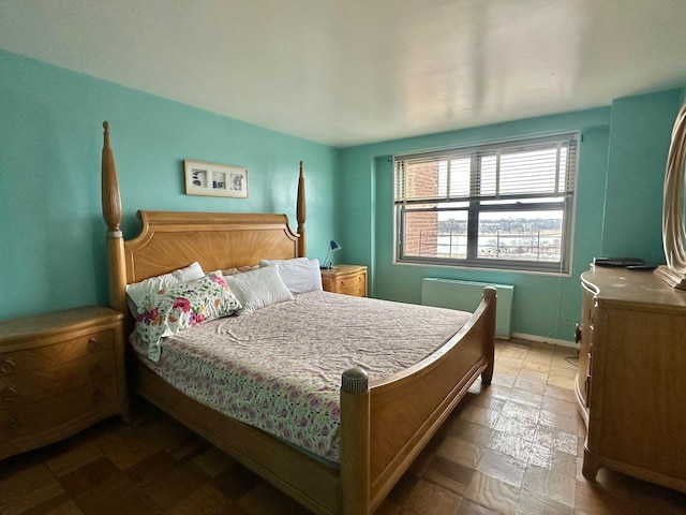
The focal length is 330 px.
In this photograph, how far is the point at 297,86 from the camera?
7.87 feet

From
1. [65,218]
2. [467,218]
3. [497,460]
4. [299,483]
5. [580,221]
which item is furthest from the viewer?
[467,218]

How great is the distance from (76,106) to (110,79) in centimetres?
31

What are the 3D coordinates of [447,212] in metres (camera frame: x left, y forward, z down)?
(-1.26, 3.94, -0.54)

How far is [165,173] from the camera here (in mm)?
2648

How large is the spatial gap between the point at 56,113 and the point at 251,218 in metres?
1.55

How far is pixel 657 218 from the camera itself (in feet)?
8.43

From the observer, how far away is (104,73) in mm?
2178

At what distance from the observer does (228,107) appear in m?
2.83

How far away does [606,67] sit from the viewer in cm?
212

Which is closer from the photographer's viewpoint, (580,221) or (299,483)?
(299,483)

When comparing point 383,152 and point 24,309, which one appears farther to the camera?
point 383,152

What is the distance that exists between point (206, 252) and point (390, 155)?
2.54m

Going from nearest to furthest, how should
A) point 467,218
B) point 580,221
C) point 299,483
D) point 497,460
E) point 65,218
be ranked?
point 299,483 → point 497,460 → point 65,218 → point 580,221 → point 467,218

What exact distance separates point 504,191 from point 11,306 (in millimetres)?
4199

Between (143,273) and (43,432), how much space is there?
108 centimetres

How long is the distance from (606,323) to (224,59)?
100 inches

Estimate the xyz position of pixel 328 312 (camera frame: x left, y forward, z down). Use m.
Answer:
(0.11, 2.58, 0.44)

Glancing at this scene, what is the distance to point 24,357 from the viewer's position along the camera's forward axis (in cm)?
172

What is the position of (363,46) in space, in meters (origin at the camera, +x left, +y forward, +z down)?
(-0.12, 1.85, -1.20)

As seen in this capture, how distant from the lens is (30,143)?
200 centimetres

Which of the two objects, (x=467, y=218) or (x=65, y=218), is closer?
(x=65, y=218)

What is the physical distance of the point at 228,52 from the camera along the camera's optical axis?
191 centimetres
